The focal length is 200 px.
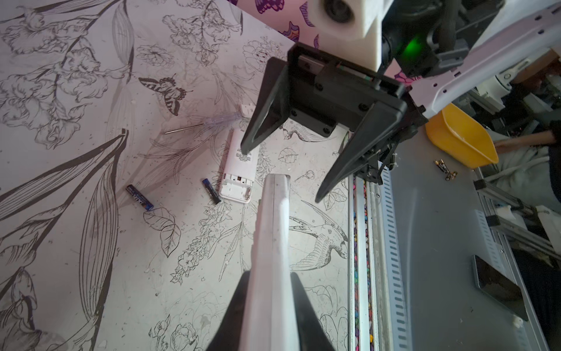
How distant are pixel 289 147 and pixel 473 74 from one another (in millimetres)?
319

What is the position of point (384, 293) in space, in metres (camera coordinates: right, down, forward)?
(0.214, 0.211, 0.365)

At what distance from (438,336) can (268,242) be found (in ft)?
1.652

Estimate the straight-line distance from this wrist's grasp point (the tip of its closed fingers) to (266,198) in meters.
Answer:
0.045

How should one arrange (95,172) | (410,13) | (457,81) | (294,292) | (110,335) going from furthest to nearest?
1. (457,81)
2. (95,172)
3. (110,335)
4. (410,13)
5. (294,292)

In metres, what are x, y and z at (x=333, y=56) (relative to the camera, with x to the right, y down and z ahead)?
(0.056, -0.093, 0.171)

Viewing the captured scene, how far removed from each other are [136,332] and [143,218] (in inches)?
4.82

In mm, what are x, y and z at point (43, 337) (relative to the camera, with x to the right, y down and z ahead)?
(-228, 158, 198)

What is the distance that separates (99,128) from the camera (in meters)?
0.293

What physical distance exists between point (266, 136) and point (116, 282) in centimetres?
24.0

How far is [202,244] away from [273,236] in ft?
0.757

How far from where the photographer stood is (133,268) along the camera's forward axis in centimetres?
24.6

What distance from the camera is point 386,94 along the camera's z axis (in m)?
0.151

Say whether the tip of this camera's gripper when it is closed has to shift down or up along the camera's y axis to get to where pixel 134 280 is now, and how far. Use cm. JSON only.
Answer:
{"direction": "down", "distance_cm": 7.5}

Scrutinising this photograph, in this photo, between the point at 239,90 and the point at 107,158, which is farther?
the point at 239,90

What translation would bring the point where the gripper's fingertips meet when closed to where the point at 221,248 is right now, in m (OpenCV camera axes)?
(-0.070, 0.056, 0.199)

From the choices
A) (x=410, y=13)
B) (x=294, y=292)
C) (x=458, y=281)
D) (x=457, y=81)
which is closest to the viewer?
(x=294, y=292)

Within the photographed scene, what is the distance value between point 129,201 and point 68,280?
97mm

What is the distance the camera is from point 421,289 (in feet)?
1.313

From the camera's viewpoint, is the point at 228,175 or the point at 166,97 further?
the point at 166,97

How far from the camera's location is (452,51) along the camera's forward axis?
0.203 m

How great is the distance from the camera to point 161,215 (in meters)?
0.280

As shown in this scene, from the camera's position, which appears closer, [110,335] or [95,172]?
[110,335]

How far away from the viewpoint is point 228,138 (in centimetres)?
37.1

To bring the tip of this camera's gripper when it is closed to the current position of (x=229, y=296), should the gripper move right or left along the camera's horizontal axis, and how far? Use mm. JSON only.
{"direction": "left", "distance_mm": 54}

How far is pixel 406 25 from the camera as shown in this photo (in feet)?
0.595

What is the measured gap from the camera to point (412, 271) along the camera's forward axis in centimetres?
40.8
